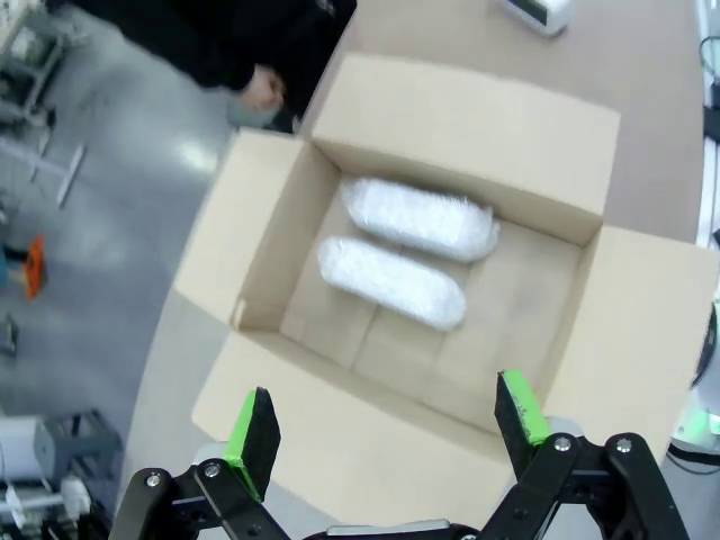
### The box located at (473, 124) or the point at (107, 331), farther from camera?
The point at (107, 331).

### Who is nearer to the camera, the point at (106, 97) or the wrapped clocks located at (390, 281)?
The wrapped clocks located at (390, 281).

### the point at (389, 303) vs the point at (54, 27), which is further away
The point at (54, 27).

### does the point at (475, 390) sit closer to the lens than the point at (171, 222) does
Yep.

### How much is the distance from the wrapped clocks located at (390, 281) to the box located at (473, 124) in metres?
Roughly 0.19 meters.

